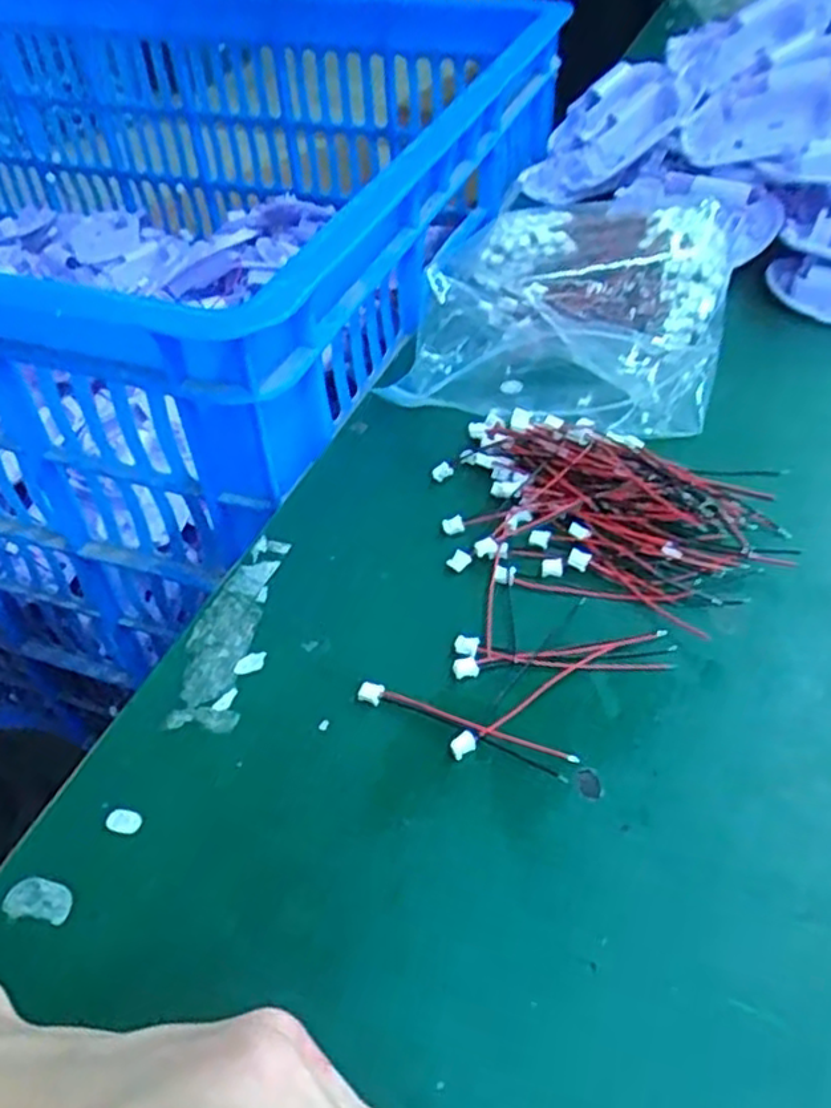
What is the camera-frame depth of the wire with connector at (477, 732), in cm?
25.7
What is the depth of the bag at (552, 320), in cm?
39.5
